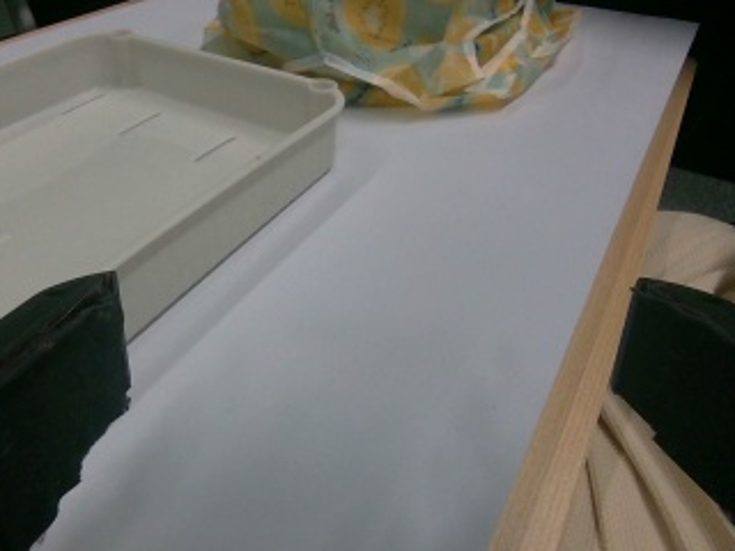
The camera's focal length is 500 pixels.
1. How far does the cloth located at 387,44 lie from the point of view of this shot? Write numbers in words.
Three hundred twenty-two millimetres
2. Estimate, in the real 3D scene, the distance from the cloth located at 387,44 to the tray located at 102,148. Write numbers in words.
One hundred eighty-nine millimetres
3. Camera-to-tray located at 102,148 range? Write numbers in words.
Two hundred eighty-four millimetres
